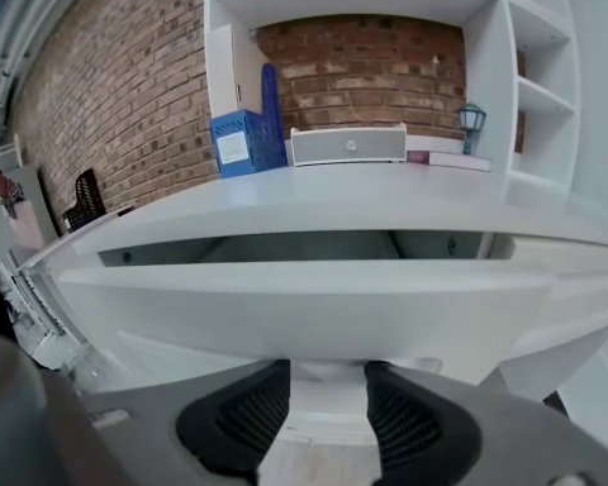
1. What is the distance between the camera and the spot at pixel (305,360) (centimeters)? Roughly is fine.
About 10 centimeters
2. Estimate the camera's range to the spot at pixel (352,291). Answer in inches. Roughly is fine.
About 3 inches
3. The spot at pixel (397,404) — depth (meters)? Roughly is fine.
About 0.06 meters
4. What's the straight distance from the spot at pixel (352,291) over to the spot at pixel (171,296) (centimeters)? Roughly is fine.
About 10 centimeters
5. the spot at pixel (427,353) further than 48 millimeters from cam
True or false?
True
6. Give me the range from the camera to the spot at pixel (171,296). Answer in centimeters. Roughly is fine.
About 10 centimeters
